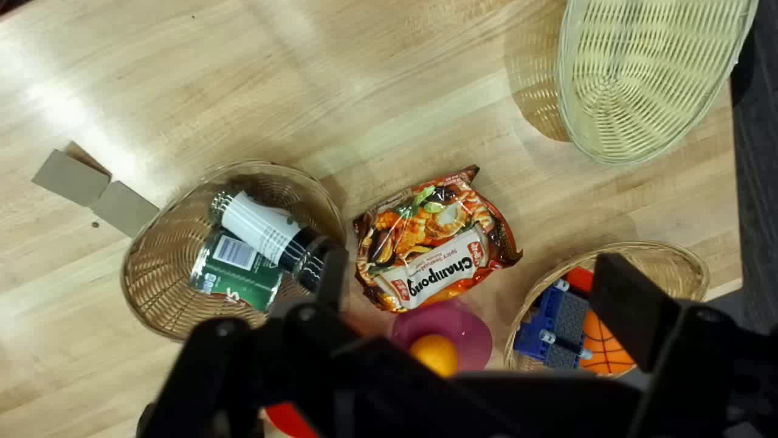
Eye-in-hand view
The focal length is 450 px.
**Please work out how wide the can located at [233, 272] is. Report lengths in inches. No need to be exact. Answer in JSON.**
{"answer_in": 2}

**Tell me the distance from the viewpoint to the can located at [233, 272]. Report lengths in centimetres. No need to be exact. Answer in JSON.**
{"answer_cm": 40}

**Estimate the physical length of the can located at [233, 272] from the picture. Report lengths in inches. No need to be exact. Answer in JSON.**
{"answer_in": 3}

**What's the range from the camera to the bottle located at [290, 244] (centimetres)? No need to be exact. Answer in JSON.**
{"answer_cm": 38}

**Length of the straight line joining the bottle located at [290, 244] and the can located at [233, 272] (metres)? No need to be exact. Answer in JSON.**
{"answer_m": 0.06}

